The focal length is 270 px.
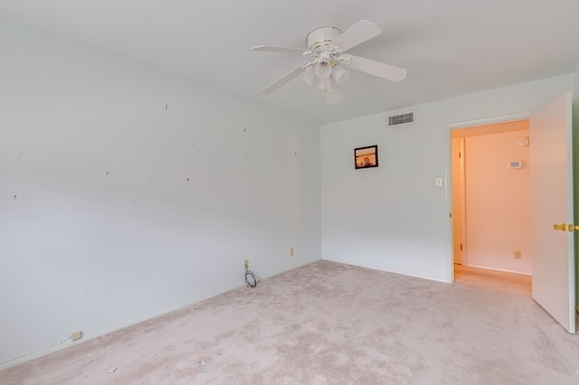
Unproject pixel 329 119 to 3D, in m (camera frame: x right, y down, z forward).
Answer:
(0.65, -1.18, 4.29)

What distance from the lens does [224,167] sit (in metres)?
3.16

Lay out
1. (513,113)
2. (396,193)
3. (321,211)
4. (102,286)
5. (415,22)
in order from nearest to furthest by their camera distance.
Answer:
(415,22), (102,286), (513,113), (396,193), (321,211)

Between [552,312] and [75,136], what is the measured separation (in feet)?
14.3

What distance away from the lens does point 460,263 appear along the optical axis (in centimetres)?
438

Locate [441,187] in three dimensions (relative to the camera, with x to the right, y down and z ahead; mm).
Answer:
(1968, -65, 3453)

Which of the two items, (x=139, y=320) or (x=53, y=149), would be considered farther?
(x=139, y=320)

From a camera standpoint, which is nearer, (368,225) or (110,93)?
(110,93)

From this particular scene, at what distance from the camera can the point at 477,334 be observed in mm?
2152

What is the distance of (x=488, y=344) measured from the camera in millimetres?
2014

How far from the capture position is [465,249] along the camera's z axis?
14.2 feet

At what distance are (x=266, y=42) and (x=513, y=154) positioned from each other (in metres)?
3.97

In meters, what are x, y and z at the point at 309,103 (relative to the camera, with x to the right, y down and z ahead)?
(0.27, -1.17, 3.49)

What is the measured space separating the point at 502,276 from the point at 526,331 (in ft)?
5.90

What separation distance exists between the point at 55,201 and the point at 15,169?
313mm

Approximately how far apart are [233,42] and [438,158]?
285cm

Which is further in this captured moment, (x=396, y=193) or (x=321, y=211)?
(x=321, y=211)

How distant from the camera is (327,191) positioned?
15.0ft

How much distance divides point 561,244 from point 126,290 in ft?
12.5

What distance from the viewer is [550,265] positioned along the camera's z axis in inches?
96.2

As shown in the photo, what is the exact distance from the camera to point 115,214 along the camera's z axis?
2.30 metres

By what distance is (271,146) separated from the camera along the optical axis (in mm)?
3748

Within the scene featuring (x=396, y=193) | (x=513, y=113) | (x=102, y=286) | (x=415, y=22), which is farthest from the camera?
(x=396, y=193)
